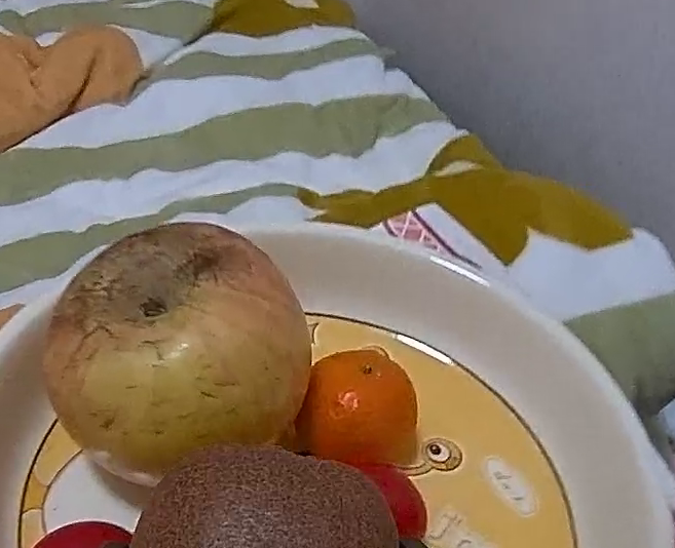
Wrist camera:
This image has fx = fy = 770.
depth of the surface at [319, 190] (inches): 26.0
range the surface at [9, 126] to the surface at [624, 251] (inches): 21.4
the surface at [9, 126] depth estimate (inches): 26.6
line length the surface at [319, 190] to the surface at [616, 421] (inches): 18.4
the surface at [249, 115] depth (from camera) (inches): 28.6
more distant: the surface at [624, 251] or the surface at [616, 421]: surface at [624, 251]
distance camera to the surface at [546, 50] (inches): 33.3
